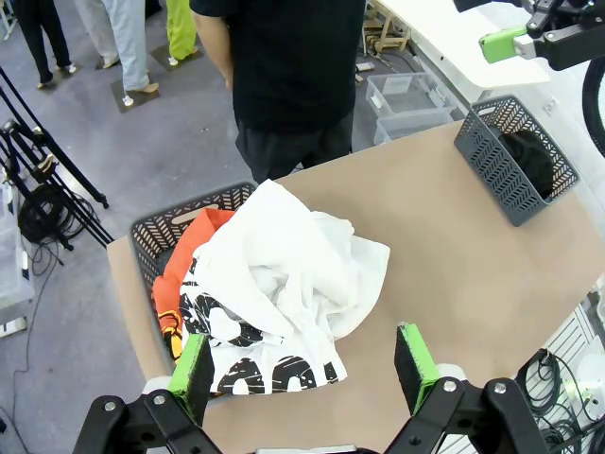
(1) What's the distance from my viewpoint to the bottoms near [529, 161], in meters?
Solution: 0.646 m
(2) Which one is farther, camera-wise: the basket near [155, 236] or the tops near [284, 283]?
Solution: the basket
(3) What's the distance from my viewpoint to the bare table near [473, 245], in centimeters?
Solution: 67.7 cm
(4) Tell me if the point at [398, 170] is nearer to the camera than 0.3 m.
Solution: no
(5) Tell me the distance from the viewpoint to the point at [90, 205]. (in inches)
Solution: 62.0 in
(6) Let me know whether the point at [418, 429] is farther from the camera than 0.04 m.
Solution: yes
